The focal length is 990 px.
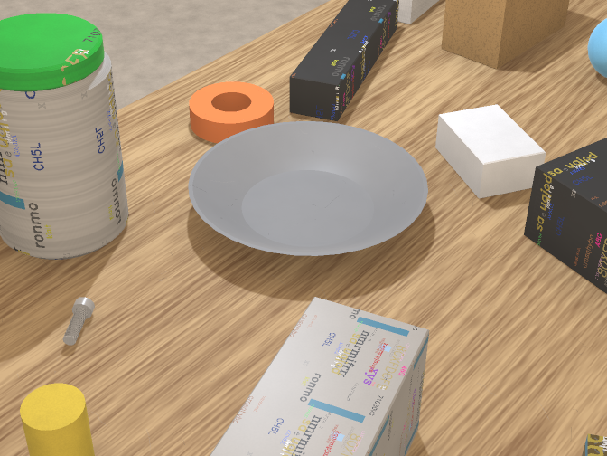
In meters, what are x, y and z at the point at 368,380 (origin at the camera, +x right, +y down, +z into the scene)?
(0.031, 0.072, 0.472)

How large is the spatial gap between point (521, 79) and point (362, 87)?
0.14 m

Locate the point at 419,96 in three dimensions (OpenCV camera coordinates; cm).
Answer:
(9.9, -11.2, 84.8)

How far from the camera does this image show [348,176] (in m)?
0.74

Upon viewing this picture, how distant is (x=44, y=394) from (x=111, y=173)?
0.622 ft

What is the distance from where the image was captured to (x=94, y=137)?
62.0 cm

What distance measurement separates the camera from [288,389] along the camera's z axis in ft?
1.53

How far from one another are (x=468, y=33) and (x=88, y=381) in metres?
0.49

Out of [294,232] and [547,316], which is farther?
[294,232]

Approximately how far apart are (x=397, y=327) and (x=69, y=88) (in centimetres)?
24.8

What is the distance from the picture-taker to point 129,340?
1.973 feet

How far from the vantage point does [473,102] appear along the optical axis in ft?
2.75

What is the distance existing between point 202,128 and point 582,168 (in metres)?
0.29

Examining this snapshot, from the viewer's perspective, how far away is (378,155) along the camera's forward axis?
73.9cm

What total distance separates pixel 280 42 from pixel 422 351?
49.7 centimetres

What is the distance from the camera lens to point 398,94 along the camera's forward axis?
850 millimetres

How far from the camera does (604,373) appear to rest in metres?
0.58

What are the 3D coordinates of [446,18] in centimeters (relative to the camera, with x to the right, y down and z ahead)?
(13.0, -18.9, 90.0)

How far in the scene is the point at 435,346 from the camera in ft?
1.97
